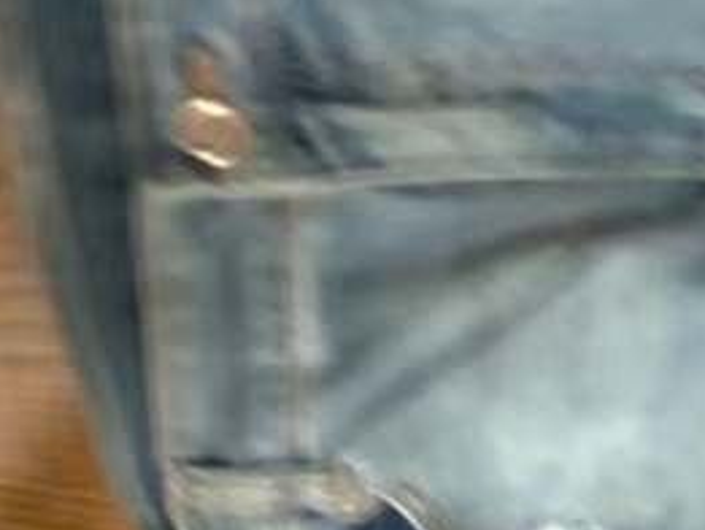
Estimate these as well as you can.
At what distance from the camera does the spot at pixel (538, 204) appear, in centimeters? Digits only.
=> 26.2
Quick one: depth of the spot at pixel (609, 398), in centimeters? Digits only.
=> 29.1
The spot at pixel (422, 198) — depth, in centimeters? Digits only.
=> 25.5
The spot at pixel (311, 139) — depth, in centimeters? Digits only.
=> 24.1
